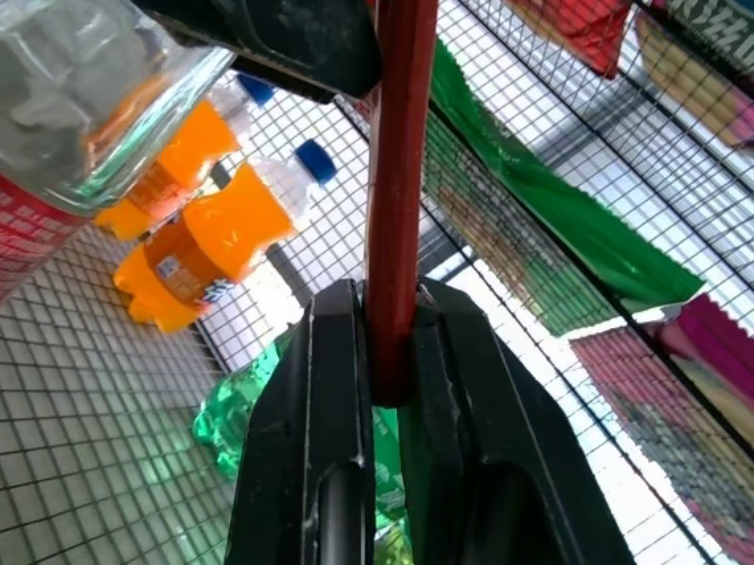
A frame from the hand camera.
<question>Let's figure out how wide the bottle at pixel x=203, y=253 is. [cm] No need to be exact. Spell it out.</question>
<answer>six centimetres</answer>
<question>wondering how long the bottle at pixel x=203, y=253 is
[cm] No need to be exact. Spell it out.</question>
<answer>sixteen centimetres</answer>
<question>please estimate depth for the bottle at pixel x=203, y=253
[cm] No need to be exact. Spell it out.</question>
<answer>thirty-two centimetres</answer>
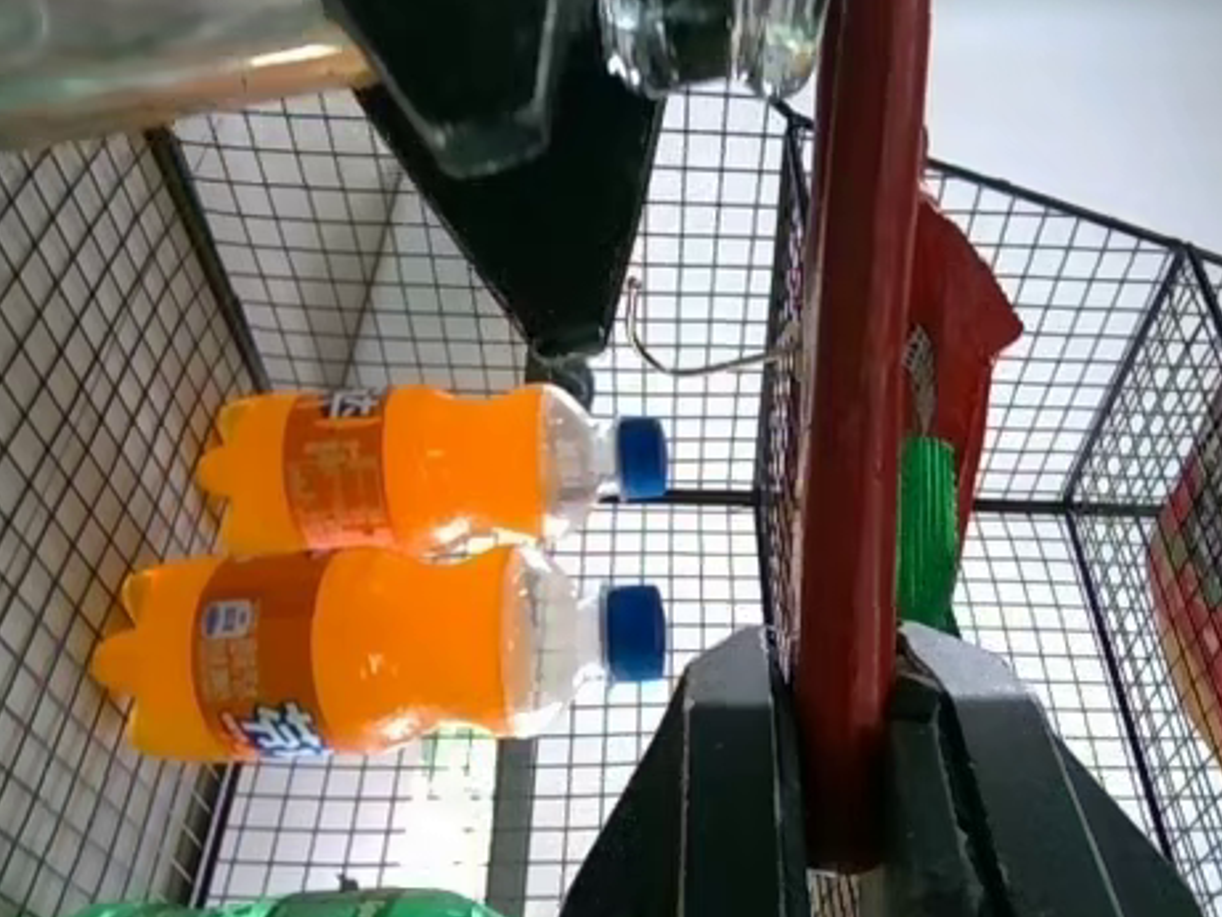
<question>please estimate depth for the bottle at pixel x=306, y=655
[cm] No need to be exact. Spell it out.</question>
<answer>twenty-nine centimetres</answer>
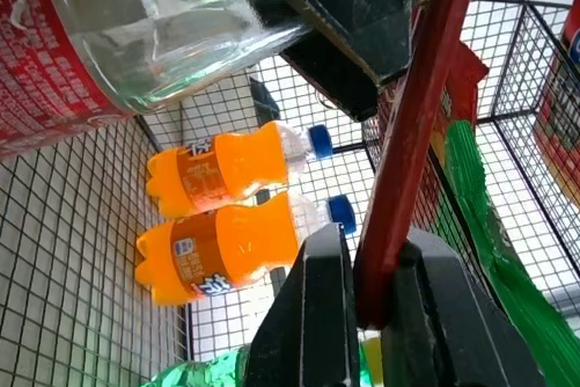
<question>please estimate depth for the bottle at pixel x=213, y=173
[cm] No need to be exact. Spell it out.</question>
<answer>thirty-eight centimetres</answer>
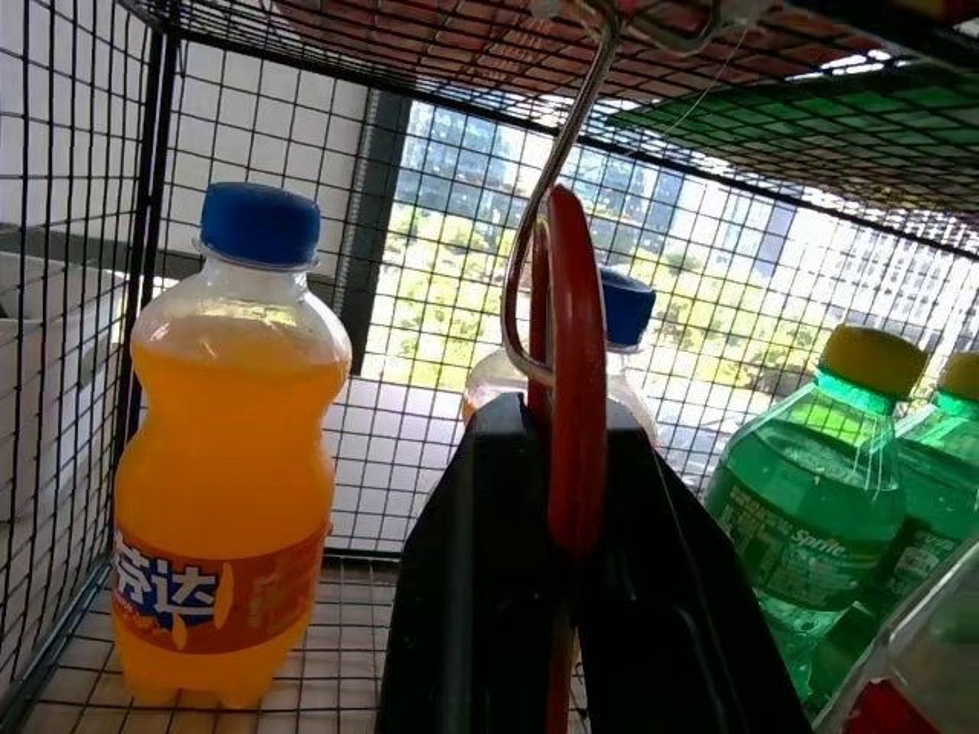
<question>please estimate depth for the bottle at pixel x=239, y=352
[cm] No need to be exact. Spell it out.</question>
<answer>sixteen centimetres</answer>
